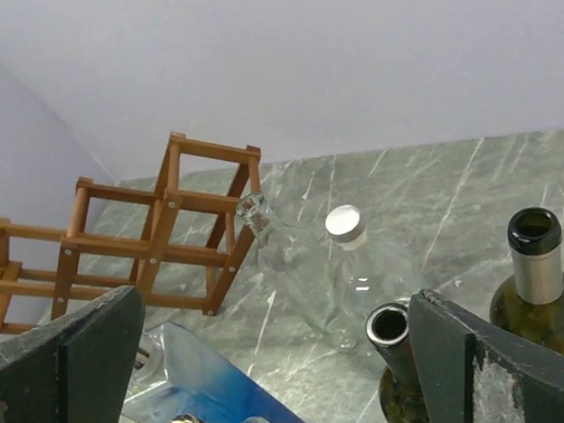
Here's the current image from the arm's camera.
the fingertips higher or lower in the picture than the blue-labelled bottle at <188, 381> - Higher
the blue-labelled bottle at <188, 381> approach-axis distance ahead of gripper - 7 cm
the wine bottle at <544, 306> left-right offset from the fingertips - Right by 17 cm
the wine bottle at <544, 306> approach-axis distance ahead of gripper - 9 cm
